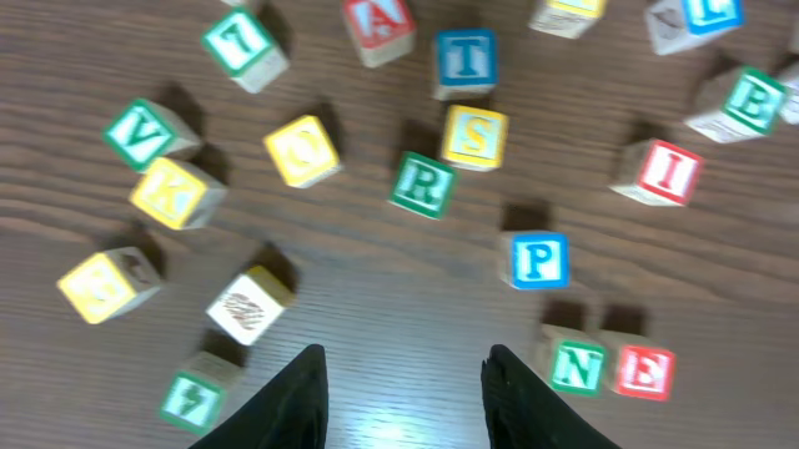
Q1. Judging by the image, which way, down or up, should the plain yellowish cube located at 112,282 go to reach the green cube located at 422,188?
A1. up

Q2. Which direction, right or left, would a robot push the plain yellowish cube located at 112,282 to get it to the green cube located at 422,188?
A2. right

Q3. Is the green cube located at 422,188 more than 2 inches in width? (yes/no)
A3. no

